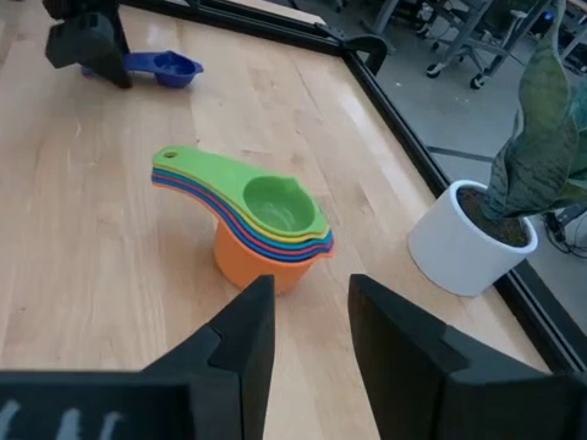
Please give distance of the spot at pixel (174,187) from the spot at pixel (415,414). Report lengths in cm. Roughly is fine.
Approximately 24 cm.
From where this photo was taken, how far away is the spot at pixel (174,187) (cm)? Roughly is fine.
Approximately 28 cm.
Work out whether the spot at pixel (384,142) or the spot at pixel (473,289) is the more distant one.
The spot at pixel (384,142).
what is distance of the spot at pixel (303,378) to the camera
Report lengths in cm. Roughly is fine.
Approximately 27 cm.
Please tell me the depth of the spot at pixel (415,414) as seen from the camera. Report lengths in cm. Roughly is fine.
Approximately 7 cm.
The spot at pixel (137,179) and the spot at pixel (280,83): which one is nearer to the camera?
The spot at pixel (137,179).
How far does the spot at pixel (303,378) sit from the spot at pixel (137,179) (cm)? Roughly is fine.
Approximately 21 cm.
